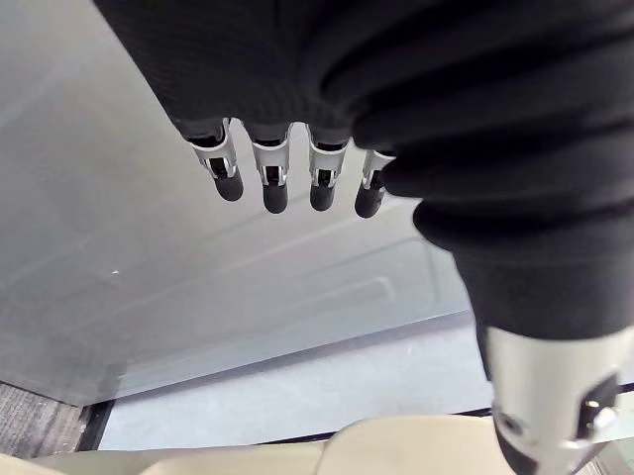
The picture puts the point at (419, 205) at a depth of 7.4 cm.
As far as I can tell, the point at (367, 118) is 6.2 cm from the camera.
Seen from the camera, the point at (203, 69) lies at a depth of 6.7 cm.
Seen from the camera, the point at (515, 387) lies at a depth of 8.5 cm.
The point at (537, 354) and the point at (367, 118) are 6.9 cm apart.
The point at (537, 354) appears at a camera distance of 7.3 cm.
